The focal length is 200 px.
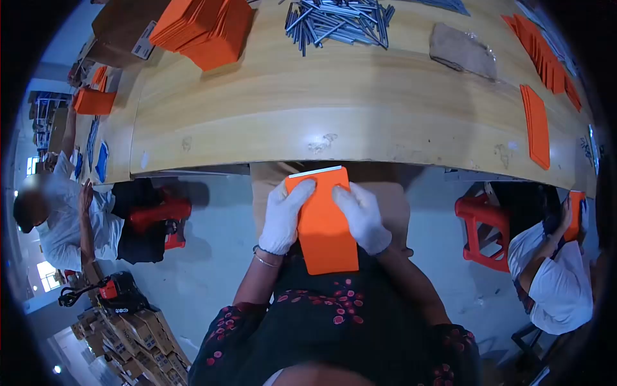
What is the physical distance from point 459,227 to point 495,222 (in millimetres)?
237

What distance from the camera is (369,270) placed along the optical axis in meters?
0.342

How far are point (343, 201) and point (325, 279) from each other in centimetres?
14.6

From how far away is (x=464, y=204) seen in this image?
0.844 metres

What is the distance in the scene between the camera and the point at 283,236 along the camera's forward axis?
12.17 inches

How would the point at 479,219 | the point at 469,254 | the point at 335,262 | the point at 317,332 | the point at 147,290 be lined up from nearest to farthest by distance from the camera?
1. the point at 317,332
2. the point at 335,262
3. the point at 479,219
4. the point at 469,254
5. the point at 147,290

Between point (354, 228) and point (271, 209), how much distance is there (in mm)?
134

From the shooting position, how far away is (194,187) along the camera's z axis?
115.8 centimetres

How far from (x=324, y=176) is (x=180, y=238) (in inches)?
52.29

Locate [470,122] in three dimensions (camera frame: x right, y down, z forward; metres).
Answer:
(0.304, -0.154, 0.256)

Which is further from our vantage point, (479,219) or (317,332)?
(479,219)

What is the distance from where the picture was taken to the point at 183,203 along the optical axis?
1.179 metres

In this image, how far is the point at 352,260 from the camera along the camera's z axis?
342 millimetres

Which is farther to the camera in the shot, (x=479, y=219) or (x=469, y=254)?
(x=469, y=254)

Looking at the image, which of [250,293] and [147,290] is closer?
[250,293]

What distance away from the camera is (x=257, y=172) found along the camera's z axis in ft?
1.655

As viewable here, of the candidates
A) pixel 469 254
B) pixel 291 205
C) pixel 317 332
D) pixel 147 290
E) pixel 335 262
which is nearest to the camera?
pixel 317 332

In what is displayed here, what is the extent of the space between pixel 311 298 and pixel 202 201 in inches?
45.22

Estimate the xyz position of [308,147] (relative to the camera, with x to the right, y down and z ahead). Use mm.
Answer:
(1, -93, 319)

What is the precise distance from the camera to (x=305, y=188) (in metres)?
0.302

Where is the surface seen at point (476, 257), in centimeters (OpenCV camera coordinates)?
(92.8, 29.8, 77.8)

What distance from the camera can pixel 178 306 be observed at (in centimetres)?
137.1

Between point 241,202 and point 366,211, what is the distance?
0.943 metres
